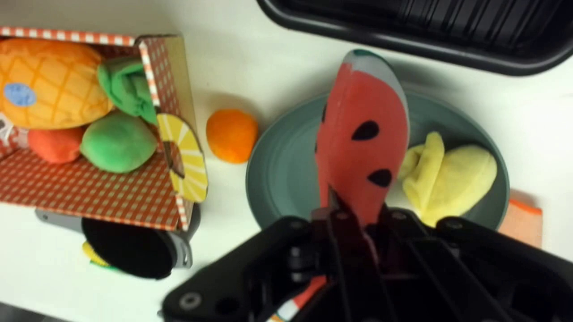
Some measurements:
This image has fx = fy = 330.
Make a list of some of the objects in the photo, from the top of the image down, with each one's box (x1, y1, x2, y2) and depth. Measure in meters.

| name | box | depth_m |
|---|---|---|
| black tray | [257, 0, 573, 76] | 0.253 |
| red checkered cardboard box | [0, 27, 206, 230] | 0.340 |
| orange pineapple toy | [0, 38, 112, 129] | 0.275 |
| gray oval plate | [246, 93, 509, 229] | 0.368 |
| small orange toy | [206, 109, 258, 164] | 0.308 |
| green round plush fruit | [80, 111, 156, 173] | 0.324 |
| orange cloth | [28, 127, 85, 164] | 0.347 |
| orange cloth | [499, 199, 543, 248] | 0.333 |

